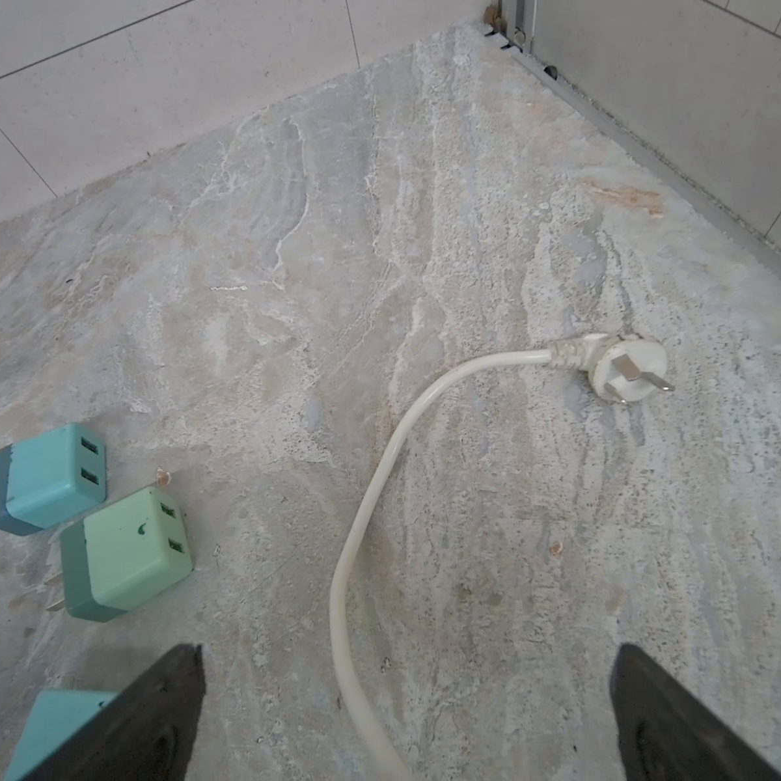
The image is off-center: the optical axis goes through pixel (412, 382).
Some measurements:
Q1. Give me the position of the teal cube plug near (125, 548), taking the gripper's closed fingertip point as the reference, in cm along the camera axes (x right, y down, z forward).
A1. (-11.7, 0.2, 9.8)

